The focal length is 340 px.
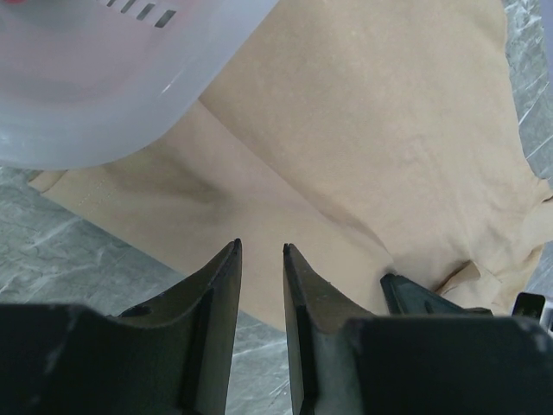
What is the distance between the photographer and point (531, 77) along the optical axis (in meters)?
0.351

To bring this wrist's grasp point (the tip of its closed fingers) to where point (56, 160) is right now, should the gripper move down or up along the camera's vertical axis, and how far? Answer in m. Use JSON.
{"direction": "up", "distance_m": 0.029}

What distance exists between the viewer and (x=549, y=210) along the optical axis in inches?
17.80

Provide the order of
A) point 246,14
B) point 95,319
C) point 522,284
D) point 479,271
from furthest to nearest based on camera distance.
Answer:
1. point 522,284
2. point 479,271
3. point 246,14
4. point 95,319

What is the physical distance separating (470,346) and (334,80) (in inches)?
8.85

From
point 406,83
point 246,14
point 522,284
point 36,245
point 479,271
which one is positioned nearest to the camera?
point 246,14

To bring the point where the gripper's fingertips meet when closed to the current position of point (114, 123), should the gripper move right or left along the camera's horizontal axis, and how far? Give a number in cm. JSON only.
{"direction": "left", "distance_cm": 3.2}

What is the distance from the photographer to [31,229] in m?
0.176

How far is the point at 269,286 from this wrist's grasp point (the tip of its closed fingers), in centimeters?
13.9

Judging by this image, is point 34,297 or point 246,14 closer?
point 246,14

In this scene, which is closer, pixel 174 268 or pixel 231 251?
pixel 231 251

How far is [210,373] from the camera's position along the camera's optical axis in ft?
0.287

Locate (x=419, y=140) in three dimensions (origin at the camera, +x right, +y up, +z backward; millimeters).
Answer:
(129, 62, -301)

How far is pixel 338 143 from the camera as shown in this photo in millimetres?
255

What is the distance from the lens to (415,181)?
1.059 ft

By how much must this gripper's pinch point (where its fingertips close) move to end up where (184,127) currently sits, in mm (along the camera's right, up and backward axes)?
(-46, 65, -44)

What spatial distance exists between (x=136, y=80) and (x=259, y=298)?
227 mm

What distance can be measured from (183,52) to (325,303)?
0.071 m

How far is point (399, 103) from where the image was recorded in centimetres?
27.0

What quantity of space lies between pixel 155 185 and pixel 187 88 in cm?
12.5

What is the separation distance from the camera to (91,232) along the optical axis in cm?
19.2

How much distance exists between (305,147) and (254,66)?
0.068 metres

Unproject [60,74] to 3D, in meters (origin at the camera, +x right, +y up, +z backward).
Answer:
(-0.057, 0.036, -0.088)

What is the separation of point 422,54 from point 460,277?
0.319 meters

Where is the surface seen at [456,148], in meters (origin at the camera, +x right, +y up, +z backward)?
(0.181, 0.061, -0.334)

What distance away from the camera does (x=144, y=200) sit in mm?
200

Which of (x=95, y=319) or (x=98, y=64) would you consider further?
(x=98, y=64)
